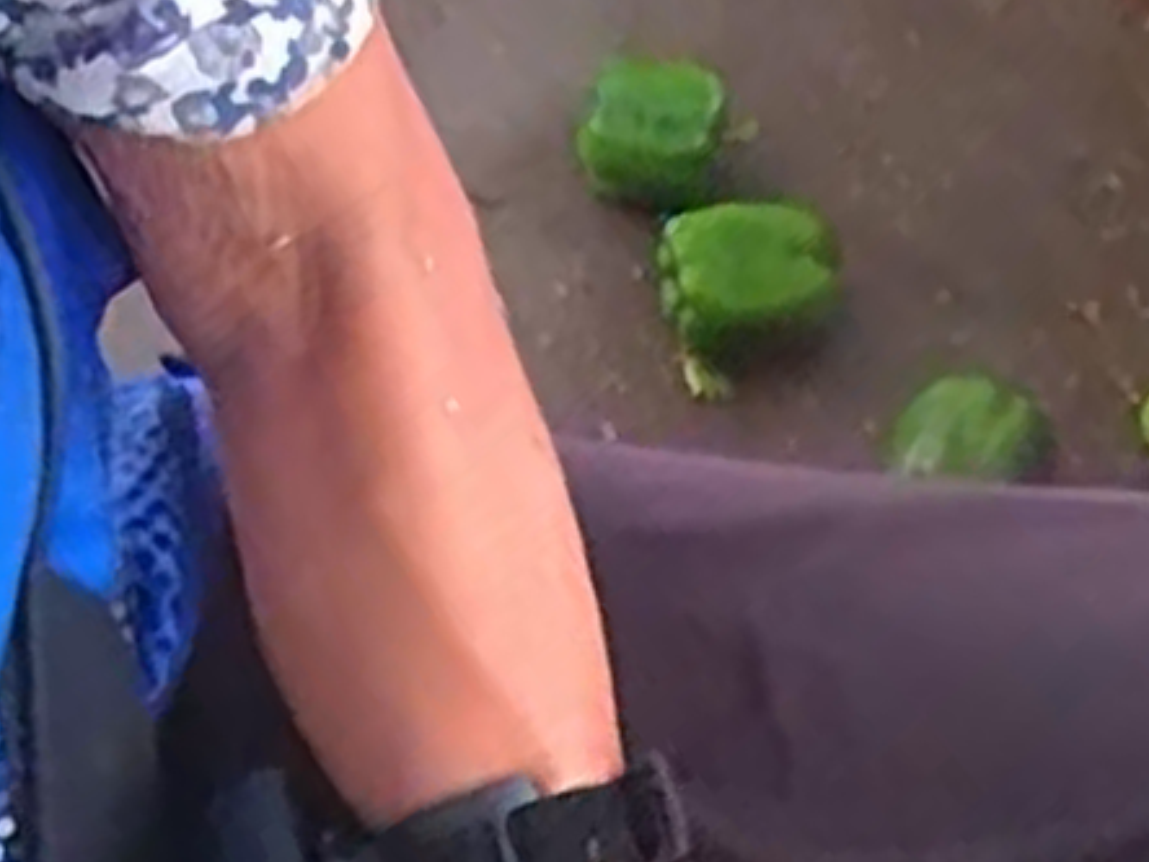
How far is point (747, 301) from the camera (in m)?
0.93
